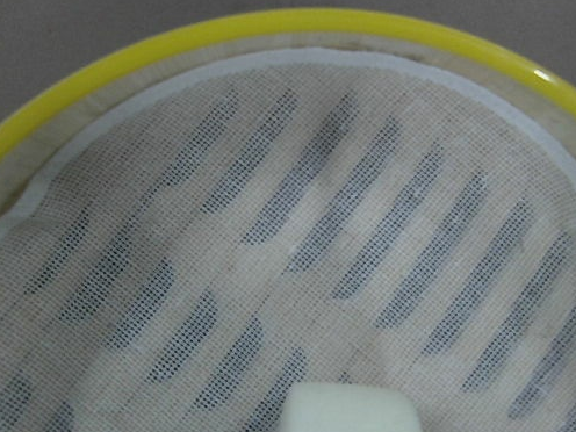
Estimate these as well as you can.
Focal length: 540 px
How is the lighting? The lighting is rather dim and muted.
What depth would a depth sensor at the camera report for the spot at (323, 426)? 11.8 cm
what is distance of the spot at (351, 431) to the camera 11.7 cm
Say the depth of the spot at (90, 362). 15.8 cm
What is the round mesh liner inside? The round mesh liner is inside a round container with a yellow rim.
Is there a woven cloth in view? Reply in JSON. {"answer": "yes"}
